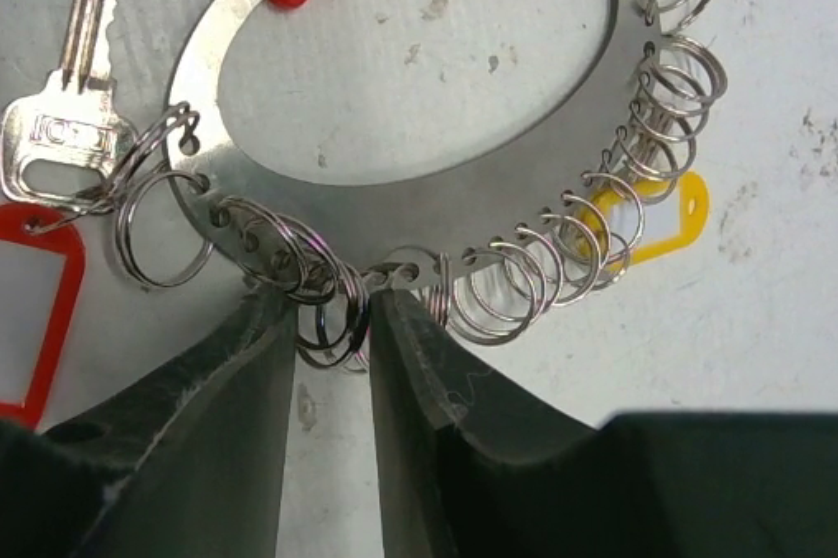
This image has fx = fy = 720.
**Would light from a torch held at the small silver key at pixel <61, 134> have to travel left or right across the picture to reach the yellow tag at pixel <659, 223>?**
Right

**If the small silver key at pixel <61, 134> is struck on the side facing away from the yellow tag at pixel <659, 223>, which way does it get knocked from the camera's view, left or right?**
Right

